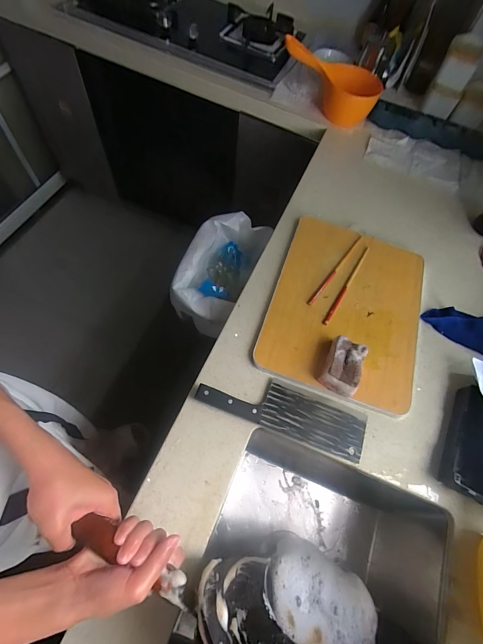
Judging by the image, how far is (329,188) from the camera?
0.93 metres

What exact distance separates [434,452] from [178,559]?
0.45 m

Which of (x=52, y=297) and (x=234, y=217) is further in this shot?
(x=52, y=297)

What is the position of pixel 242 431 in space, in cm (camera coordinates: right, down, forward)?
(0.3, 18.3, 50.7)

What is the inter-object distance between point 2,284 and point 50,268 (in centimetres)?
21.6

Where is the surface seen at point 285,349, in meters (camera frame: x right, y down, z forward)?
(0.083, 0.053, 0.571)

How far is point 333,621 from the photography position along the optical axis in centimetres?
43.4

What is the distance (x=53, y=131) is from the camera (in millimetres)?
1401

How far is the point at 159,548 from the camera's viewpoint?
0.32 meters

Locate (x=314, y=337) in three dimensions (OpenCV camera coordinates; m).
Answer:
(0.141, 0.032, 0.594)

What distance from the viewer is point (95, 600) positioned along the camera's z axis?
0.933 ft

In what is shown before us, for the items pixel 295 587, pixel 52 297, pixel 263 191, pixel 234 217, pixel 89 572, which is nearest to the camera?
pixel 89 572

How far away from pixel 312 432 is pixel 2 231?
5.555 ft

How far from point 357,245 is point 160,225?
118.2cm

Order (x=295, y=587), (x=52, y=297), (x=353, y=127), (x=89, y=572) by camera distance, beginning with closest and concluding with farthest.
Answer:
(x=89, y=572)
(x=295, y=587)
(x=353, y=127)
(x=52, y=297)

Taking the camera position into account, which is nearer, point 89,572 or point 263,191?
point 89,572

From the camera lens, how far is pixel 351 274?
0.67 meters

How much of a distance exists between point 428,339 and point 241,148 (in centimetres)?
96.6

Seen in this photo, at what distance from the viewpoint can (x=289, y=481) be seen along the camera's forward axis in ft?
2.22

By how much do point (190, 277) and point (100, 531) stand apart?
51.0 centimetres

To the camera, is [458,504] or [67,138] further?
[67,138]

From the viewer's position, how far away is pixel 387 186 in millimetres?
882

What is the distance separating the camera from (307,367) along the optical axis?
0.56m
